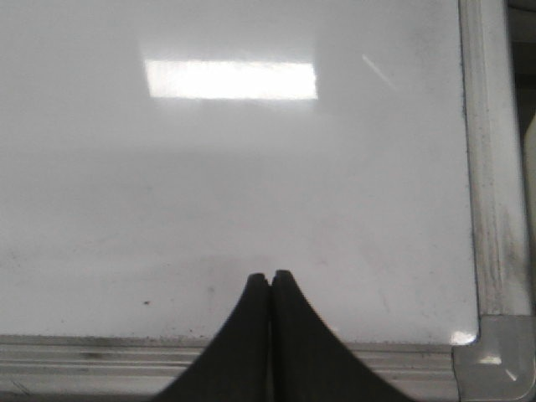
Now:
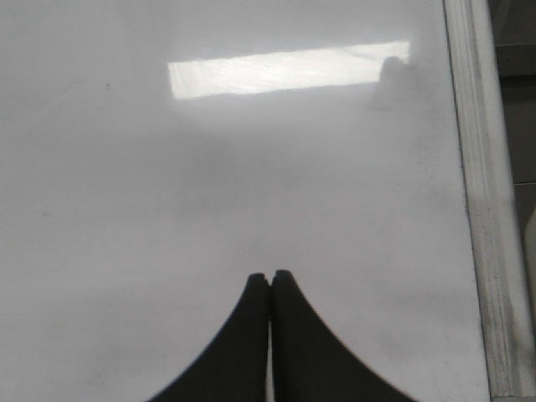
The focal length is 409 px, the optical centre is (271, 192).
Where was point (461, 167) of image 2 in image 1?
[461, 65]
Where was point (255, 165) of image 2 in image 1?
[233, 37]
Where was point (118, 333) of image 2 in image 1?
[48, 211]
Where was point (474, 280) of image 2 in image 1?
[467, 186]
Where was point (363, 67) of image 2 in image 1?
out of view
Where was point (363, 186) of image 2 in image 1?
[353, 74]
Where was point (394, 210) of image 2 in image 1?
[385, 103]
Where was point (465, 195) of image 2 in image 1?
[463, 95]
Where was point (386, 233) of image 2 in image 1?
[375, 127]
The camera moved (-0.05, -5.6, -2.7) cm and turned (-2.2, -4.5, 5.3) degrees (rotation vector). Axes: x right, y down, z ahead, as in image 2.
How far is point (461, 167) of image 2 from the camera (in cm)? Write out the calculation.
Match in image 1: (461, 65)
Lens distortion: small
Corrected for the turn = (461, 65) rotated by (2.2, 4.5, -5.3) degrees = (490, 22)
Shift in y = 22 - 167 = -145 px
Pixels from centre = 22 - 192 = -170 px
Depth = (focal length * move down - pixels from centre * move ahead) / shift = (409 * (-5.6) - (-170) * (-2.7)) / (-145) = (-2290.4 - 459) / (-145) = -2749.4 / (-145) = 19.0 cm
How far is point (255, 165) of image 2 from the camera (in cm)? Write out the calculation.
Match in image 1: (233, 37)
Lens distortion: small
Corrected for the turn = (233, 37) rotated by (2.2, 4.5, -5.3) degrees = (250, 22)
Shift in y = 22 - 165 = -143 px
Pixels from centre = 22 - 192 = -170 px
Depth = (focal length * move down - pixels from centre * move ahead) / shift = (409 * (-5.6) - (-170) * (-2.7)) / (-143) = (-2290.4 - 459) / (-143) = -2749.4 / (-143) = 19.2 cm
